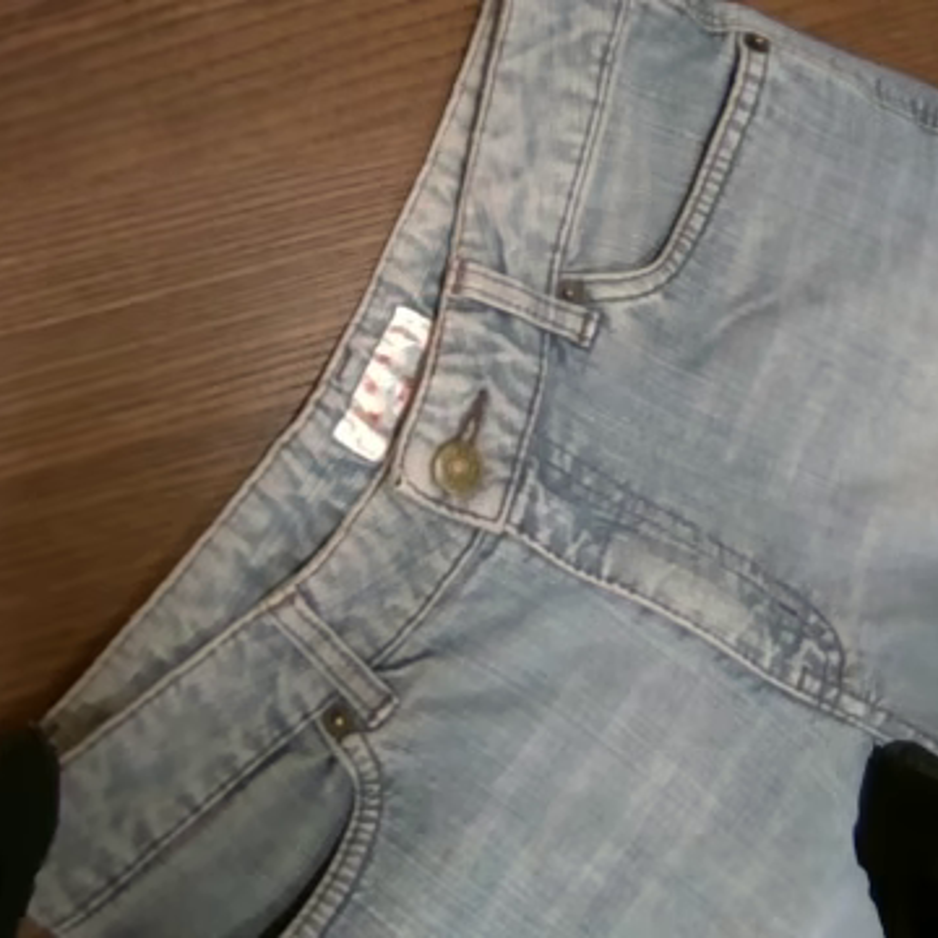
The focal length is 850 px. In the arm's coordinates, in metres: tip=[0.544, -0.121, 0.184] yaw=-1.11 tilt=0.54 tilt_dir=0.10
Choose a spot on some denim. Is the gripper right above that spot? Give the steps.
Denim: at (874, 509)
Spot straight below the gripper: (339, 599)
Gap right in the image ~ 0.199 m
Gap up in the image ~ 0.032 m
Image right, in the arm's axes = (cos(yaw), sin(yaw)) = (cos(-1.11), sin(-1.11)) = (0.445, -0.896)
Image up, in the arm's axes = (-sin(yaw), cos(yaw)) = (0.896, 0.445)
Move = gap right * image right + gap up * image up = 0.199 * (0.445, -0.896) + 0.032 * (0.896, 0.445) = (0.117, -0.164) m
New position = tip + move = (0.544, -0.121) + (0.117, -0.164) = (0.661, -0.285) m
Distance to move = sqrt(0.117**2 + (-0.164)**2) = 0.201 m
Lined up (within 0.02 m)? 0.201 >= 0.02, so no
